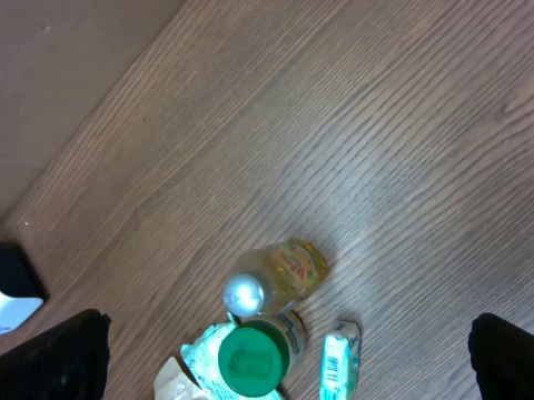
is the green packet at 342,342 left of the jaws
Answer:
Nope
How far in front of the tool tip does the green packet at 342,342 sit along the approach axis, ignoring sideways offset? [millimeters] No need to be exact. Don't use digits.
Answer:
One hundred eighty-four millimetres
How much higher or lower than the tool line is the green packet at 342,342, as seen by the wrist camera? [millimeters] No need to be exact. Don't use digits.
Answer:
Down: one hundred ninety-seven millimetres
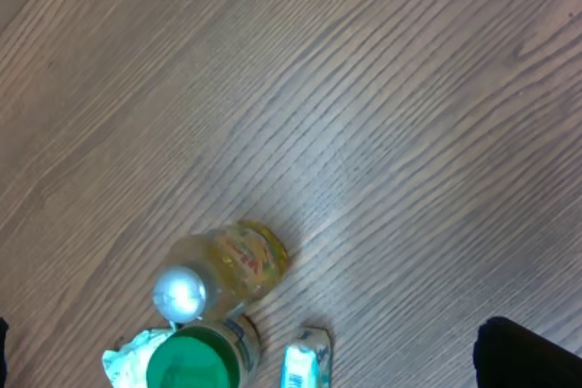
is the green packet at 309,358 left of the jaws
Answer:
Nope
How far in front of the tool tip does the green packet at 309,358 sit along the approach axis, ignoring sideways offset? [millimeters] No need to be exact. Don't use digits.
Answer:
One hundred eighty-three millimetres
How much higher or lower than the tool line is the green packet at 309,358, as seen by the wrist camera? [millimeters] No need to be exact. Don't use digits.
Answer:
Down: one hundred ninety-nine millimetres
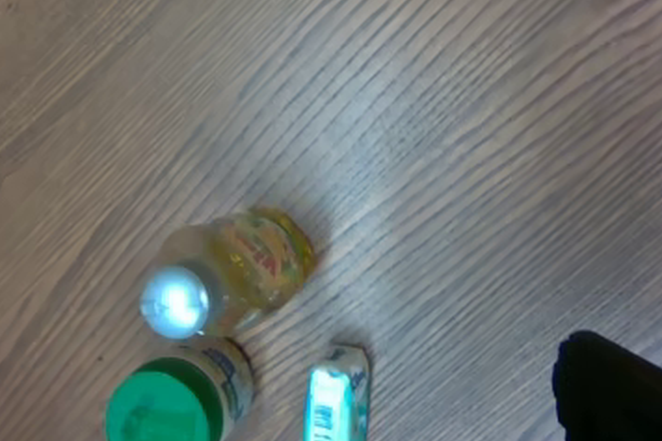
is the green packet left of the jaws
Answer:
Nope
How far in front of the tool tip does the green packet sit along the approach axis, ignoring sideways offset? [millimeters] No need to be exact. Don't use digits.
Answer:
One hundred eighty-one millimetres
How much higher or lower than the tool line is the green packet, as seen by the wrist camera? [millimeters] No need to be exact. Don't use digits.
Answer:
Down: two hundred four millimetres
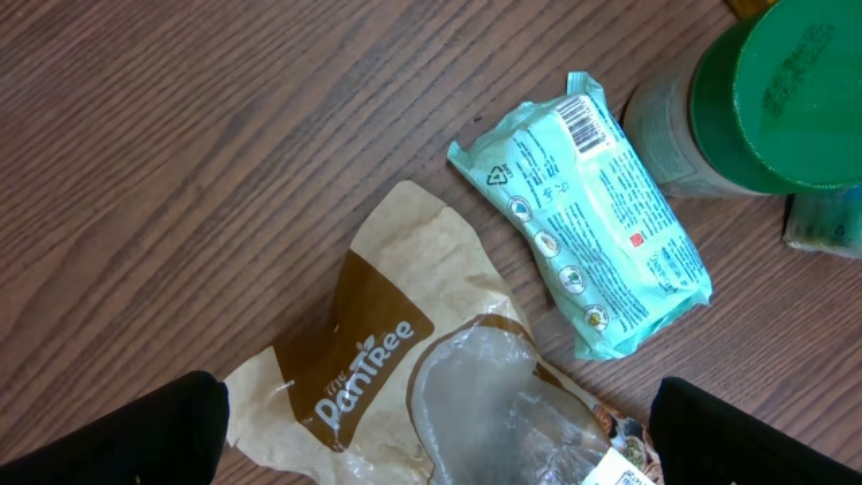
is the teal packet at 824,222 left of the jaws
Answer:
Nope
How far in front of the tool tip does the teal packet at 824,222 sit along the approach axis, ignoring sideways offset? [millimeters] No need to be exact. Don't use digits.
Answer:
One hundred seventeen millimetres
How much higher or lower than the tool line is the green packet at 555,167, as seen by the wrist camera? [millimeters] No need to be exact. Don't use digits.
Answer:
Up: sixteen millimetres
